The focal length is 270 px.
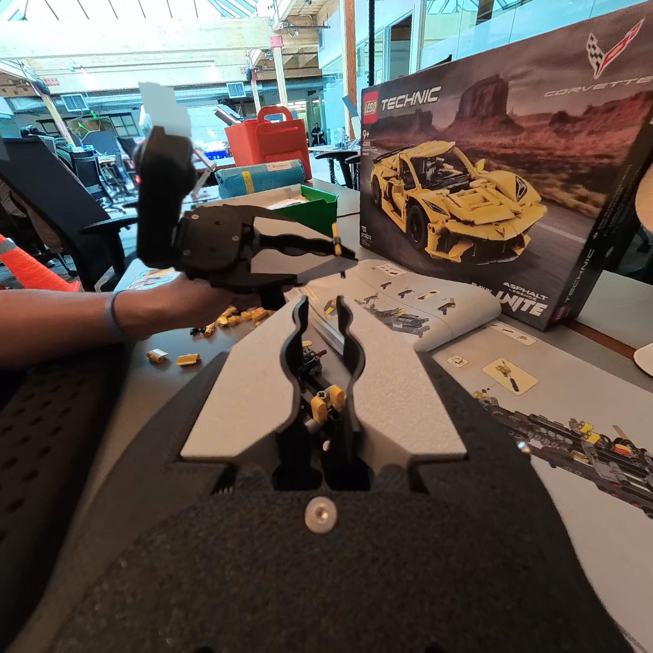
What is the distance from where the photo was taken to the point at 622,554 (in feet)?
0.505

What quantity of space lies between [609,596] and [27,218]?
348.3 cm

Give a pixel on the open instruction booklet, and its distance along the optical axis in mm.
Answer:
(406, 300), 377 mm

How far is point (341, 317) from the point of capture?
0.419 feet

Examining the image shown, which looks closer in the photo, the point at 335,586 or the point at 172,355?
the point at 335,586

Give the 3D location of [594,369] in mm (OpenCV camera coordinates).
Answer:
(255, 41, 261)

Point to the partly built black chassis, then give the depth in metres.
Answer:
[327,399], 0.198 metres

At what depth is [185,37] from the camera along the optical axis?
4.683 meters

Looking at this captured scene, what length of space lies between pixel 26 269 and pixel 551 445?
9.272ft

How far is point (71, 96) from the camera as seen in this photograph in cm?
497.2

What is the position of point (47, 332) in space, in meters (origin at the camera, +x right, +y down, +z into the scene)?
(-0.311, 0.007, 0.306)

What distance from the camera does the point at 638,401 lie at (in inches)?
9.01

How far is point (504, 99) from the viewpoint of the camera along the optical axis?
0.276 meters

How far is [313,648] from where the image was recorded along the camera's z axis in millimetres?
36

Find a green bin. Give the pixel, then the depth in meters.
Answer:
(311,212), 0.548 meters

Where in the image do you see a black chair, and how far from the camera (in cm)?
(53,212), 103.4 cm

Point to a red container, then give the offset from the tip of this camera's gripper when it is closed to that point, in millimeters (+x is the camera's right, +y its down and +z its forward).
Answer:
(268, 141), offset (-265, -837, 1110)

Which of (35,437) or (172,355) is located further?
(172,355)

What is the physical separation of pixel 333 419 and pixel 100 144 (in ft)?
22.476

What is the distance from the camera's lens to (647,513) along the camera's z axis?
168mm

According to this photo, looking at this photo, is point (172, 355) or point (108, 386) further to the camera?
point (172, 355)

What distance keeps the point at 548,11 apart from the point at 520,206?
4.800 meters
